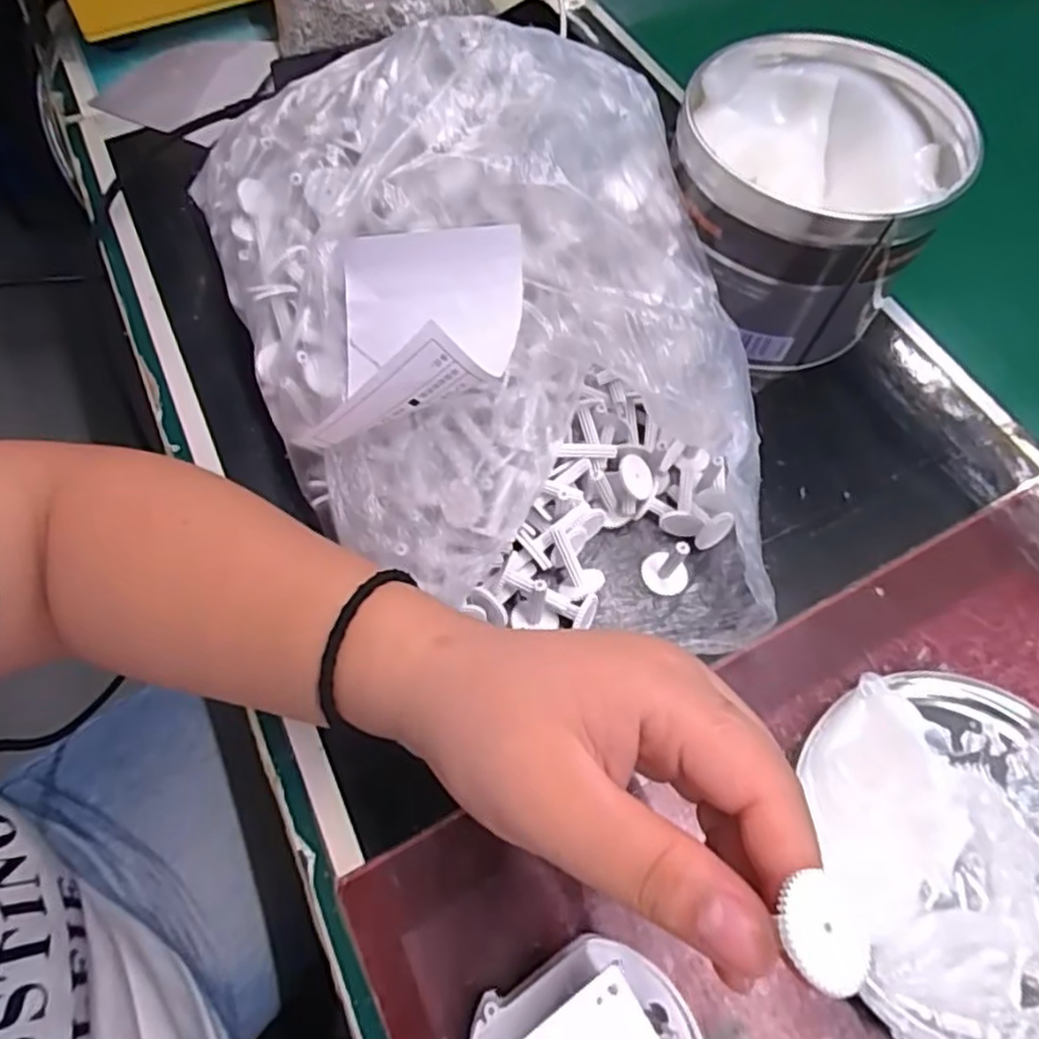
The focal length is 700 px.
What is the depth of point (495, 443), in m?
0.243
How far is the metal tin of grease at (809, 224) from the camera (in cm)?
35.7
